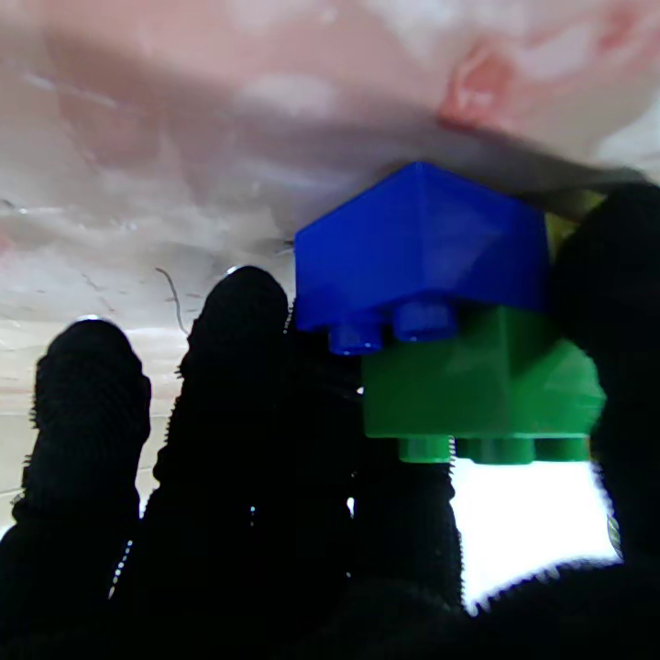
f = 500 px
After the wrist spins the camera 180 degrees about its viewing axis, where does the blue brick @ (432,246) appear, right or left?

left

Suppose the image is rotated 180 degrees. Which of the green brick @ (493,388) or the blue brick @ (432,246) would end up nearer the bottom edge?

the blue brick

